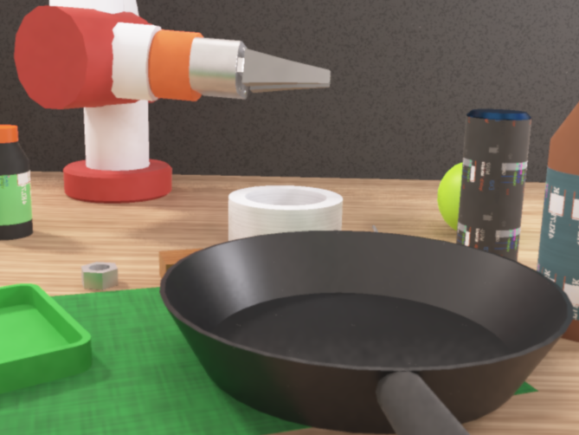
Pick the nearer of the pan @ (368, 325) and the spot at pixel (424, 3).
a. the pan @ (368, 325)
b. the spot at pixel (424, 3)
a
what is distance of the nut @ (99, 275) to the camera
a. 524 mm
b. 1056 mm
a
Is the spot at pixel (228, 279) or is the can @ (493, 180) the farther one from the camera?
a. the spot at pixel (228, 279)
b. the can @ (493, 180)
b
